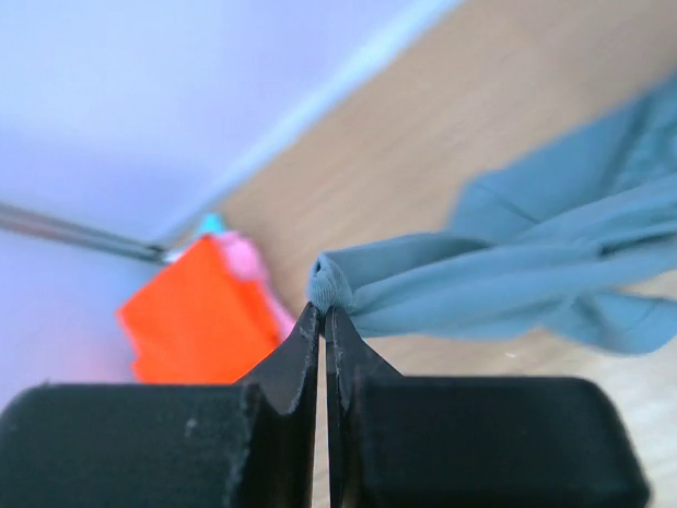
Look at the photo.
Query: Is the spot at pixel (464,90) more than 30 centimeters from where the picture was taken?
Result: Yes.
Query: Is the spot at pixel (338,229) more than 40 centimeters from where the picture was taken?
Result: Yes.
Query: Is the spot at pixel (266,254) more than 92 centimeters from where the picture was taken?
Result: No.
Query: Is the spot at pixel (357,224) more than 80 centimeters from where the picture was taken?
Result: No.
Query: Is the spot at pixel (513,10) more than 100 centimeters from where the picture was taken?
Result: No.
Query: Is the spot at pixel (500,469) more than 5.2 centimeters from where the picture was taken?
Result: No.
